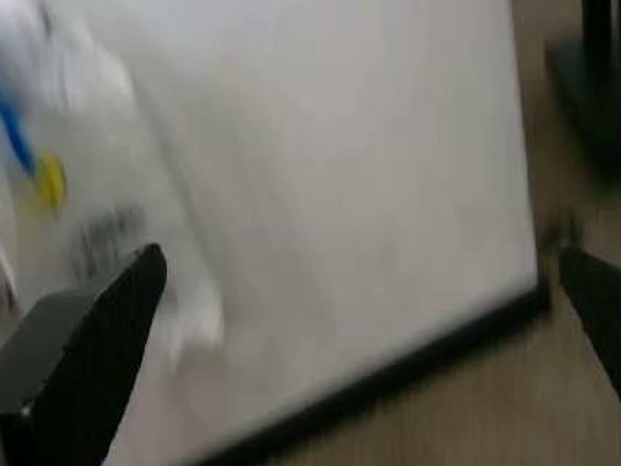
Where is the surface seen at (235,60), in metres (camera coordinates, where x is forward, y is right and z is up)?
(0.449, -0.071, 0.122)

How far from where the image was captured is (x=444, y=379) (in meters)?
0.600

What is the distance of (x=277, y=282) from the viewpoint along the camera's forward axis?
1.734ft

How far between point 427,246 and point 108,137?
13.75 inches

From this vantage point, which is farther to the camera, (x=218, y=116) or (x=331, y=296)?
(x=331, y=296)

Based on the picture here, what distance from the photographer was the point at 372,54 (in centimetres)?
46.8

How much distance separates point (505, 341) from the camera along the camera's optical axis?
603mm

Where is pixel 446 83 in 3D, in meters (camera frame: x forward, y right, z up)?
(0.490, 0.141, 0.116)

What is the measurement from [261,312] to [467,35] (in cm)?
31.2

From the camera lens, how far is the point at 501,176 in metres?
0.535

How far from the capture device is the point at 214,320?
1.517 ft

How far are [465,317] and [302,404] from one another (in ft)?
0.723

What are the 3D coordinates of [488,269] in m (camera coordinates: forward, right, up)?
(0.572, 0.217, -0.034)

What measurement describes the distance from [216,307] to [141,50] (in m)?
0.193

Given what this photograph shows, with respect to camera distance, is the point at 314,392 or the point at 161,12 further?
the point at 314,392

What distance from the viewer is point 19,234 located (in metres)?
0.354

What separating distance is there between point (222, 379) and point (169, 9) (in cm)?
31.2

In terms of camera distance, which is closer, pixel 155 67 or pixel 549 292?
pixel 155 67

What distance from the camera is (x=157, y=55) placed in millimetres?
436

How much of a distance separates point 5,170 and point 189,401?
0.926ft

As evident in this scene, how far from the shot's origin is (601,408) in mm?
500
